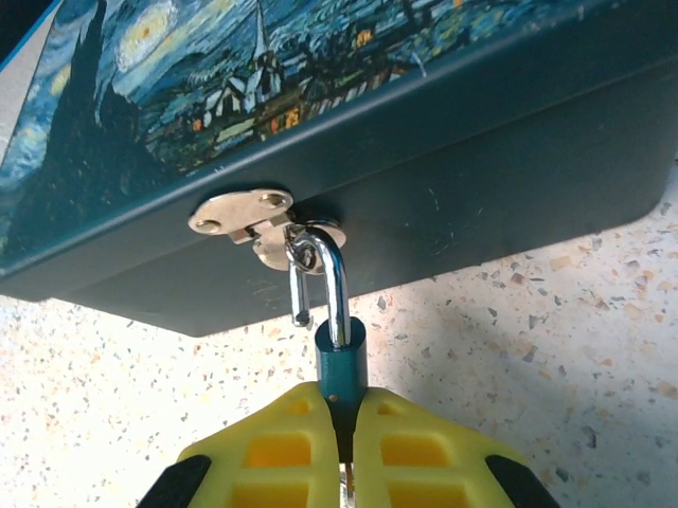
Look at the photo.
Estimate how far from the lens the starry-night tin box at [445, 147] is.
Approximately 3 in
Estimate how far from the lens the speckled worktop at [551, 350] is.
Approximately 4 in
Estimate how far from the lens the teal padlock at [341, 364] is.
Approximately 3 in
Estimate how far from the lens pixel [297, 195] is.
Approximately 3 in
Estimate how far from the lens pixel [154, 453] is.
Approximately 6 in
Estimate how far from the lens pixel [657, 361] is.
Approximately 4 in
